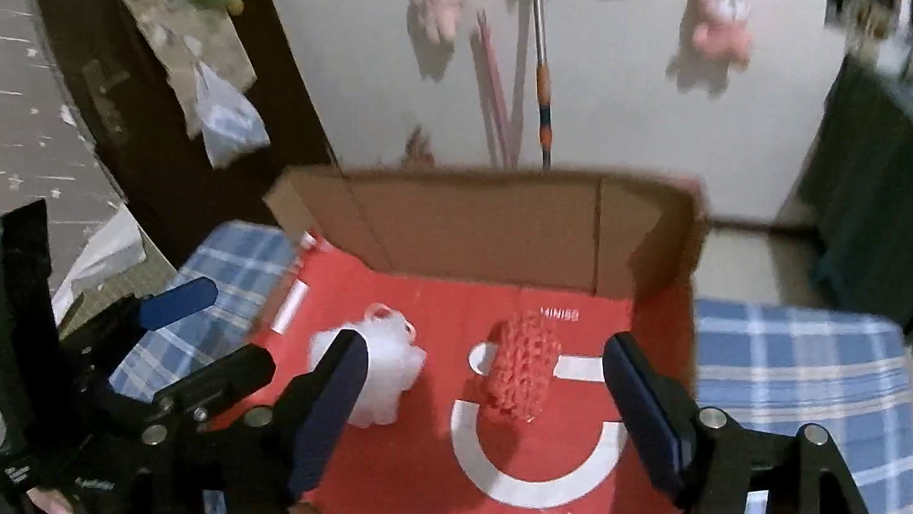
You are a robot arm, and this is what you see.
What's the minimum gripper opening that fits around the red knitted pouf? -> 0.047 m
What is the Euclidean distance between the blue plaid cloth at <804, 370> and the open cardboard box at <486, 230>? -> 0.319 m
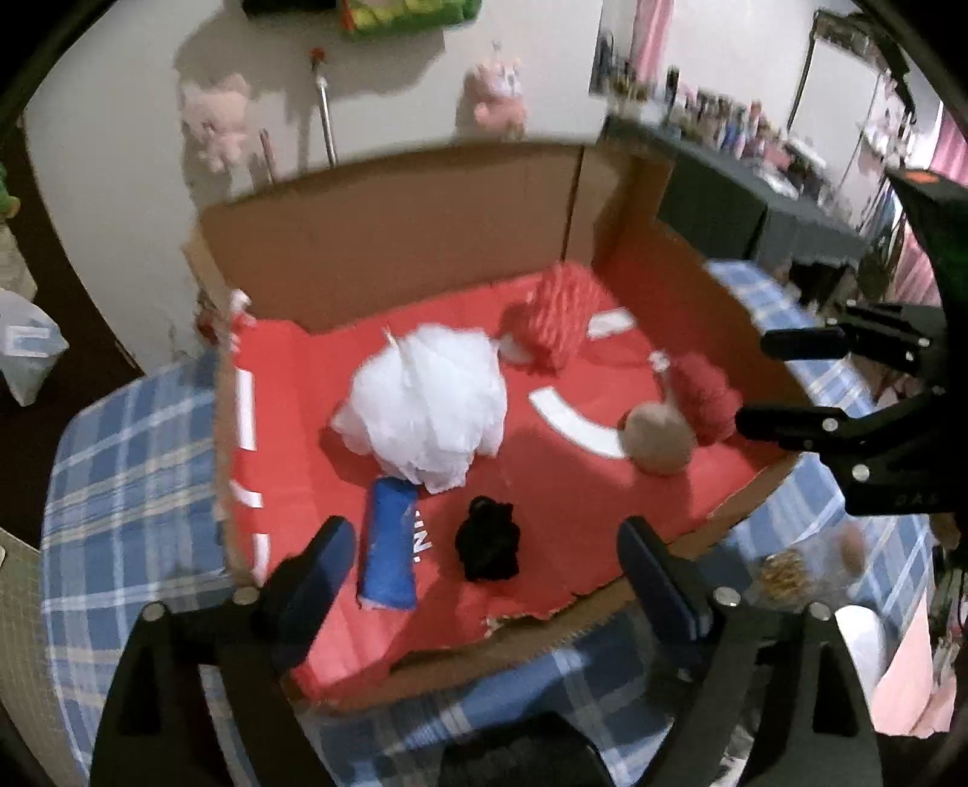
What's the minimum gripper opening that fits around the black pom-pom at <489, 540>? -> 0.035 m
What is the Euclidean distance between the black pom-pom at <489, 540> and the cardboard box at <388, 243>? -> 0.215 m
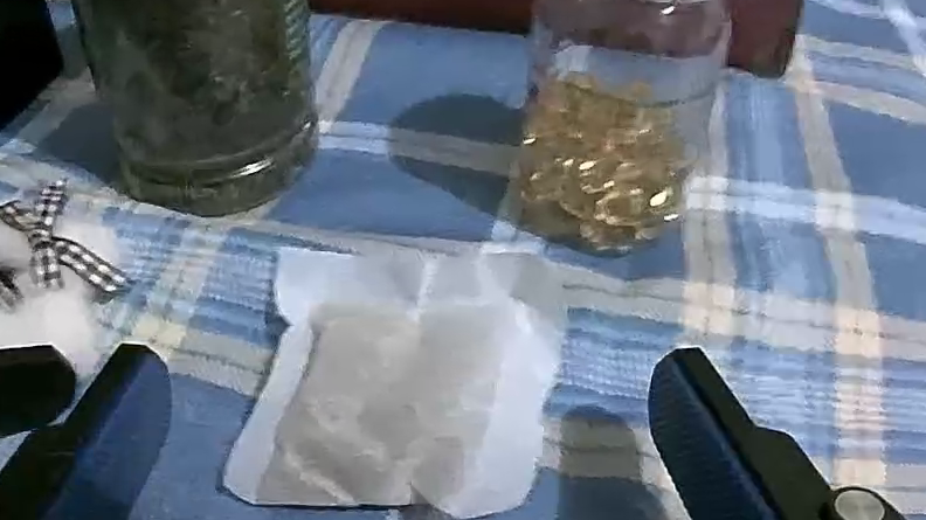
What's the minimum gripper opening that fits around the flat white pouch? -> 0.055 m
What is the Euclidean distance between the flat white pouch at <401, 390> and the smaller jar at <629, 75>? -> 0.077 m
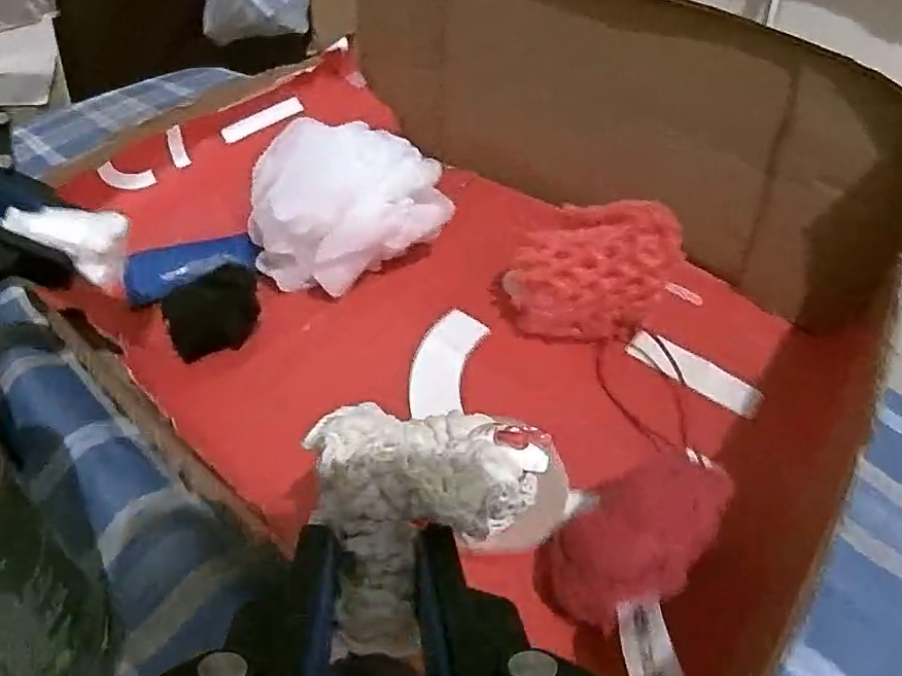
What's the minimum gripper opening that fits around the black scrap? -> 0.042 m
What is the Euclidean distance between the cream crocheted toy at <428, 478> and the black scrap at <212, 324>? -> 0.168 m
